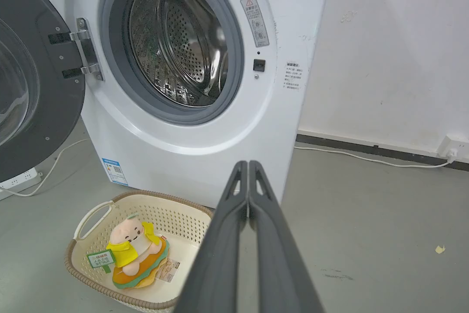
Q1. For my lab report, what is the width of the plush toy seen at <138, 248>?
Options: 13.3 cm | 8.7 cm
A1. 13.3 cm

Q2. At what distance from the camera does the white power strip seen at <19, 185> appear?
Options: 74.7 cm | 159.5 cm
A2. 74.7 cm

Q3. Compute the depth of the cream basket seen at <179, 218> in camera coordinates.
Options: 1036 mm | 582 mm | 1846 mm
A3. 582 mm

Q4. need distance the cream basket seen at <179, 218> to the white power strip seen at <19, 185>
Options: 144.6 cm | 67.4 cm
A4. 67.4 cm

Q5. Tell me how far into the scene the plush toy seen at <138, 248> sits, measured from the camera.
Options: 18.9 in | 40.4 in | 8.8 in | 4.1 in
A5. 18.9 in

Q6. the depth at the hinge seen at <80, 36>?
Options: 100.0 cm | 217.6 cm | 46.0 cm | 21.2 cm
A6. 46.0 cm

